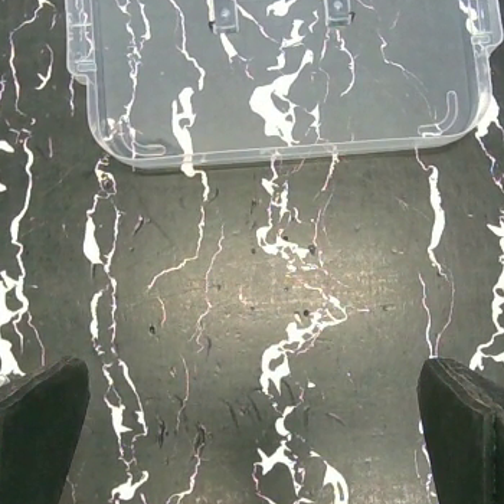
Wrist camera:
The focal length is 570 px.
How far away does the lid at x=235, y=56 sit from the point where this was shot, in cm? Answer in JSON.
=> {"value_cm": 33.1}
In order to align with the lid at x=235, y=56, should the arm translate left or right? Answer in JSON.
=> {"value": "left"}
